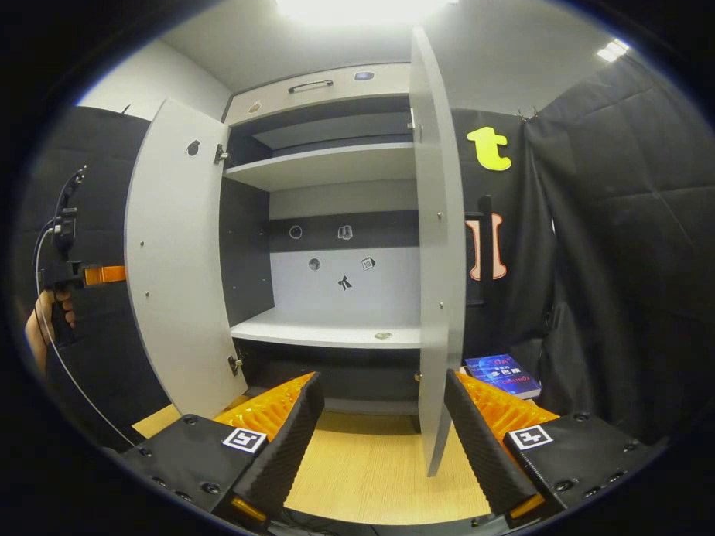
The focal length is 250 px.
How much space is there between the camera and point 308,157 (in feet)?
1.422

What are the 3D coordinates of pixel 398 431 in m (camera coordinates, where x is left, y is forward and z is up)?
(-0.084, 0.466, -0.442)

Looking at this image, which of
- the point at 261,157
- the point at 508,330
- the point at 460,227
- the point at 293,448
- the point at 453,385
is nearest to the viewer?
the point at 293,448

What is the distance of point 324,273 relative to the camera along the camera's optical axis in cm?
65.7

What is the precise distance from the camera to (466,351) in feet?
2.619

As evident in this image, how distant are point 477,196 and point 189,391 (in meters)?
1.037

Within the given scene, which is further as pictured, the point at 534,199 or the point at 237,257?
the point at 534,199

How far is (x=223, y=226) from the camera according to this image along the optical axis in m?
0.506

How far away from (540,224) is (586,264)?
0.240 meters

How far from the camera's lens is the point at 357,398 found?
525 millimetres

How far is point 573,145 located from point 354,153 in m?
0.659

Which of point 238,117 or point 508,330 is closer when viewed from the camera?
point 238,117

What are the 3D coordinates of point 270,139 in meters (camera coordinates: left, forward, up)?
(0.247, 0.568, 0.394)

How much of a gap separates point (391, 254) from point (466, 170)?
1.576 feet

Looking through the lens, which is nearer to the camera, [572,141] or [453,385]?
[453,385]

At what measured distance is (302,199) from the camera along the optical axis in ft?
2.133

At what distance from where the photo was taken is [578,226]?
0.520 meters

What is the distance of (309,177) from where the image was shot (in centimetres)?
56.2

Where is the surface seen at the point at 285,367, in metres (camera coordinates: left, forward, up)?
(0.203, 0.617, -0.308)

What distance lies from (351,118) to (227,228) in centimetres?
40.5

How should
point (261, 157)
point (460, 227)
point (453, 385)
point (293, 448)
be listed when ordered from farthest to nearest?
1. point (261, 157)
2. point (460, 227)
3. point (453, 385)
4. point (293, 448)

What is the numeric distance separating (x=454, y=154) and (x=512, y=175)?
0.791 meters

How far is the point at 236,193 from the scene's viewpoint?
1.762 feet
